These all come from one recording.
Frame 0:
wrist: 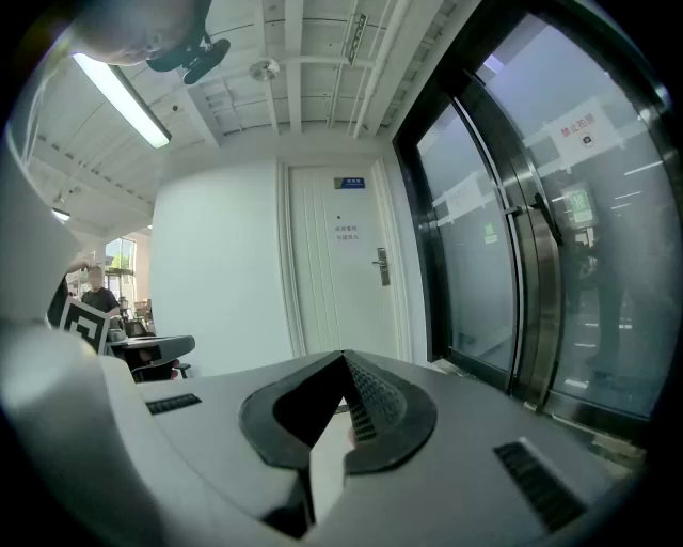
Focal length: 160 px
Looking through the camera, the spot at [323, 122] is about 134 cm away.
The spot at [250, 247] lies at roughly 116 cm from the camera.
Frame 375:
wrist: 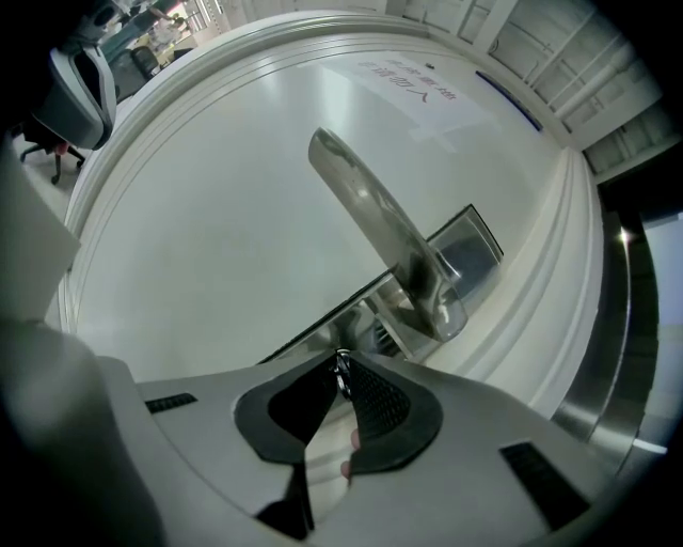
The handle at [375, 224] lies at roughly 8 cm from the camera.
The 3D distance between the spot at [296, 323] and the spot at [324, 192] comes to 12 cm.
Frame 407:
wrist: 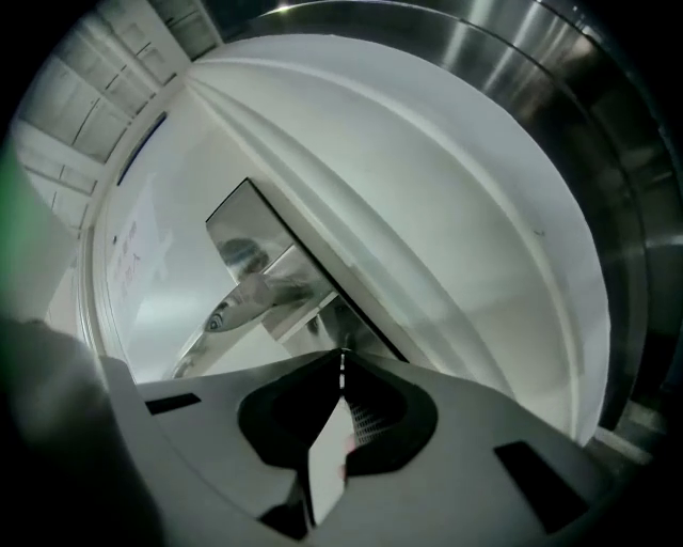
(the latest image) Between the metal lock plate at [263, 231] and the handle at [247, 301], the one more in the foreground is the handle.
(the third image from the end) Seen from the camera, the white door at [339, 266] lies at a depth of 131 cm.
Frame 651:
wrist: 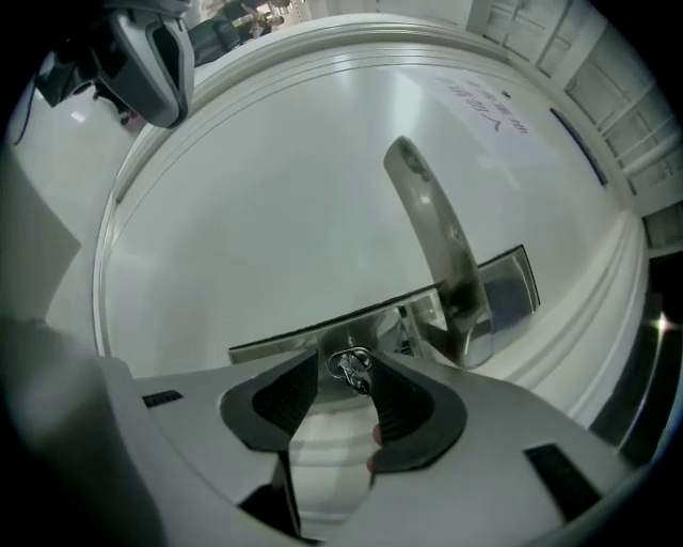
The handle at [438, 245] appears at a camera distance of 7 cm.
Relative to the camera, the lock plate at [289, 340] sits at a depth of 14 cm.
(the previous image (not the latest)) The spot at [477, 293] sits 8 cm from the camera.
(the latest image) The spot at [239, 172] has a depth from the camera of 18 cm.
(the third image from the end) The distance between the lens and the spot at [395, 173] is 15 cm.
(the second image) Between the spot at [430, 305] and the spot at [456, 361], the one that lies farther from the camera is the spot at [456, 361].
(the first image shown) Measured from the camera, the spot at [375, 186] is 140 cm away.
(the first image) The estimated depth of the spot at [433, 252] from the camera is 134 cm.
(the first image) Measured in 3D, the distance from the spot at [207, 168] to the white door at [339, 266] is 160 cm.
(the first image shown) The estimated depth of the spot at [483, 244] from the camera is 84 cm.
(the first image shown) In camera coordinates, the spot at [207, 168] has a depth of 110 cm.
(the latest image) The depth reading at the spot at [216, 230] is 17 cm.
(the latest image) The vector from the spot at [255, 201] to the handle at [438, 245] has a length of 19 cm.
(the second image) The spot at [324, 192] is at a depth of 14 cm.
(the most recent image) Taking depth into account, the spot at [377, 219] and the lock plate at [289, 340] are 14 cm apart.
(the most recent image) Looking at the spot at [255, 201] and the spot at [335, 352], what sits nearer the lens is the spot at [335, 352].
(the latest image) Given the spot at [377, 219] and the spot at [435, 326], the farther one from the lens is the spot at [377, 219].
